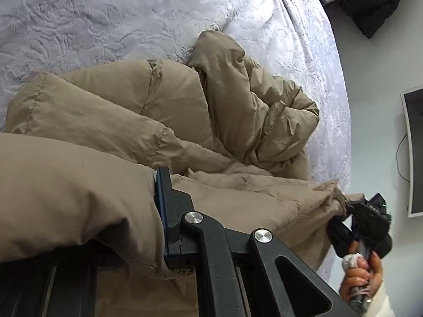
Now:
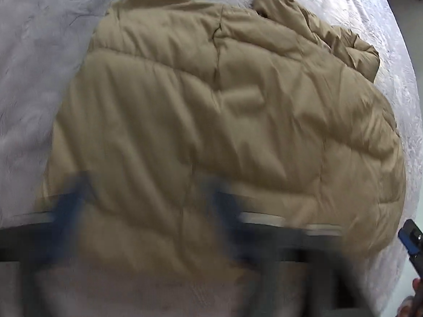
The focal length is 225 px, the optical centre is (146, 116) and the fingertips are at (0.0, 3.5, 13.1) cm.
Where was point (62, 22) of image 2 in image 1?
out of view
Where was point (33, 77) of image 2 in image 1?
out of view
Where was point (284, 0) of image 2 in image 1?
[231, 60]
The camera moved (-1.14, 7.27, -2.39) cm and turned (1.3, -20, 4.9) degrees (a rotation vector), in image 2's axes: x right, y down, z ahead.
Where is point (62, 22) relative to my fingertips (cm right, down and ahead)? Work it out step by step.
In image 1: out of view, so can't triangulate
Depth ≈ 23.7 cm
Right of the camera ≈ -10.1 cm
Down from the camera ≈ -11.3 cm
Offset = (right, down, depth) − fingertips = (-10.1, -11.3, 23.7) − (0.0, 3.5, 13.1) = (-10.1, -14.8, 10.6) cm
Between the fingers? no
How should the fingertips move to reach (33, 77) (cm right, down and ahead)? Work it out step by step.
In image 1: out of view, so can't triangulate
Depth ≈ 21.7 cm
Right of the camera ≈ -12.2 cm
Down from the camera ≈ -4.2 cm
Offset = (right, down, depth) − fingertips = (-12.2, -4.2, 21.7) − (0.0, 3.5, 13.1) = (-12.2, -7.7, 8.6) cm
Between the fingers? no
